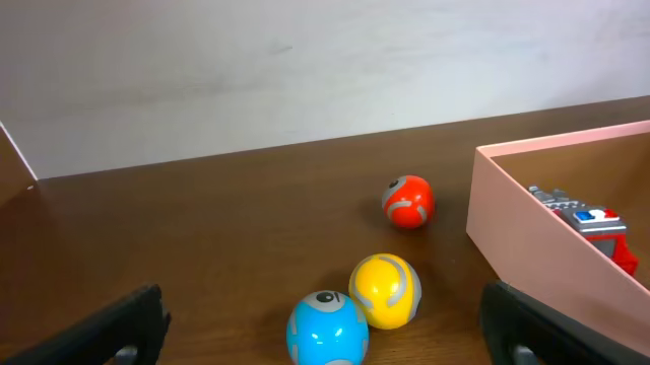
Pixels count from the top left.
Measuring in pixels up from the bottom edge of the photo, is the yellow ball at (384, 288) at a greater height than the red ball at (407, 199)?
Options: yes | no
no
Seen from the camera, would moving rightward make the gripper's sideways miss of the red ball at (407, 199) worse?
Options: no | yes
no
